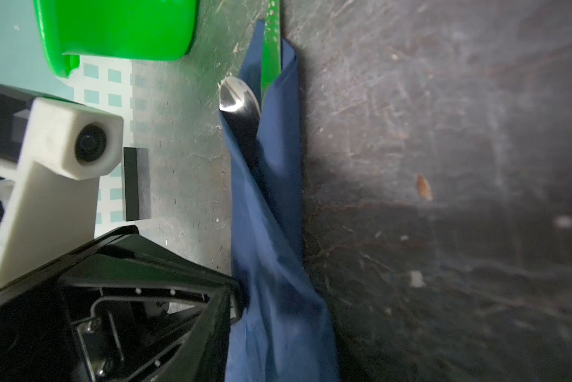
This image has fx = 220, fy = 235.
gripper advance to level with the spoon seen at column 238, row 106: 50 millimeters
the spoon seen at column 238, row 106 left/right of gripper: left
